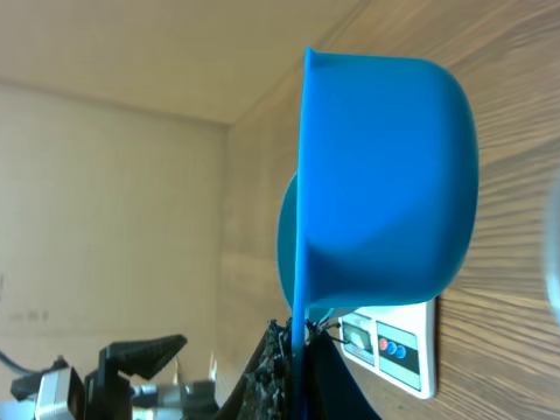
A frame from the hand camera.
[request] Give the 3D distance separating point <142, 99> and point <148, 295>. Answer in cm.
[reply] 53.2 cm
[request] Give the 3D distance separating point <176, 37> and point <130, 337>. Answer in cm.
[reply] 79.8 cm
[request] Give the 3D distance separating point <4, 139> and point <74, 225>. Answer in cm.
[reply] 25.6 cm
